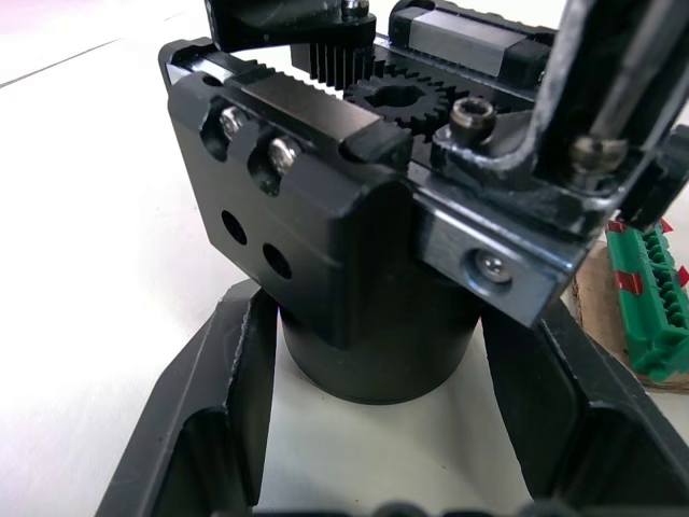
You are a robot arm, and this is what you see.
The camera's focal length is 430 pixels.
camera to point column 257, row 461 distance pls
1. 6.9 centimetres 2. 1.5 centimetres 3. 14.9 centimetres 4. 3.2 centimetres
1
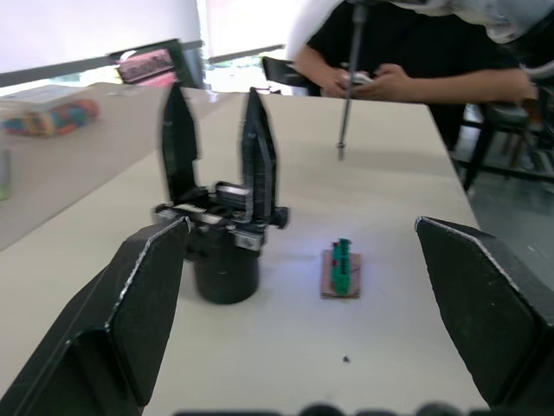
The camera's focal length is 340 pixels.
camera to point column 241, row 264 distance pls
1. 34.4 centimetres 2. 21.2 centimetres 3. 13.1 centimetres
2
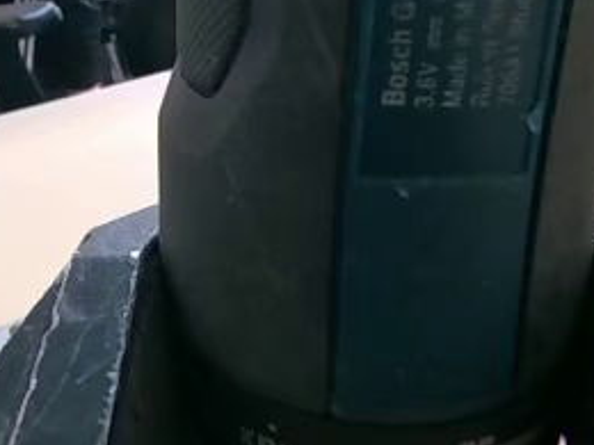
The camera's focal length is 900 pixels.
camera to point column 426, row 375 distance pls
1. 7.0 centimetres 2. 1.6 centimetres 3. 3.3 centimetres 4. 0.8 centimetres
1
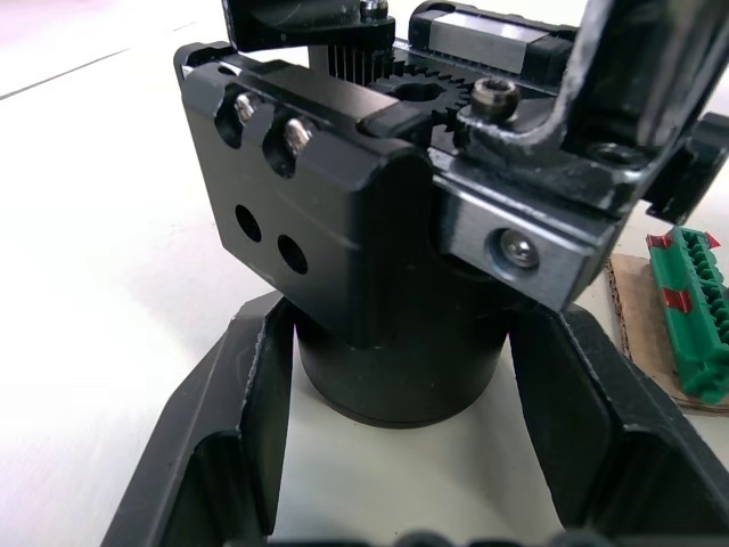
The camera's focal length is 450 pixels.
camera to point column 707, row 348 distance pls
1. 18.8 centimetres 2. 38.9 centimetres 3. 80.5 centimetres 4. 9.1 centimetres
4
